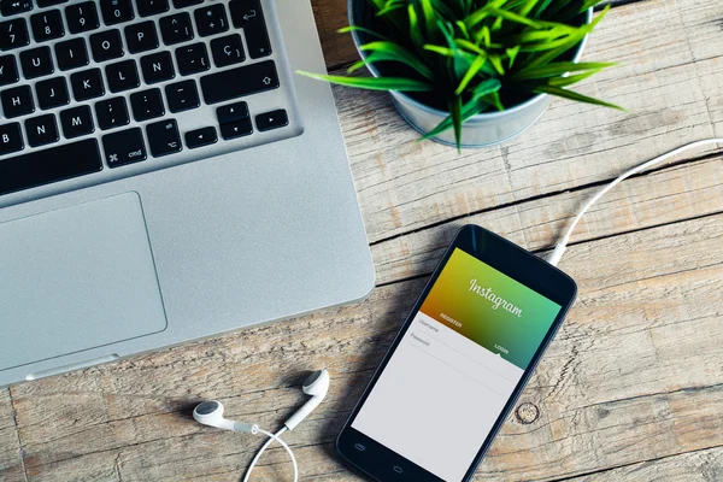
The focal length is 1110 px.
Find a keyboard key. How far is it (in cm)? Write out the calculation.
Location: (239, 82)
Endpoints: (203, 90), (275, 72)
Size in pixels = √((275 - 203)² + (90 - 72)²) = 74 px
Actual size ≈ 3.9 cm
Distance = focal length × actual size / size in pixels = 1110 × 3.9 / 74 = 58.5 cm
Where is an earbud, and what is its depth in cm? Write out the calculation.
Location: (217, 418)
Endpoints: (194, 409), (257, 433)
Size in pixels = √((257 - 194)² + (433 - 409)²) = 67 px
Actual size ≈ 3.7 cm
Distance = focal length × actual size / size in pixels = 1110 × 3.7 / 67 = 61.3 cm
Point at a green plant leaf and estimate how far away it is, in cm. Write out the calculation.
Location: (374, 82)
Endpoints: (297, 72), (433, 88)
Size in pixels = √((433 - 297)² + (88 - 72)²) = 137 px
Actual size ≈ 6.3 cm
Distance = focal length × actual size / size in pixels = 1110 × 6.3 / 137 = 51.0 cm
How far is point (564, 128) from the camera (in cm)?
62.2
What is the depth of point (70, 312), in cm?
59.7
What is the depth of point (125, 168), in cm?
59.7
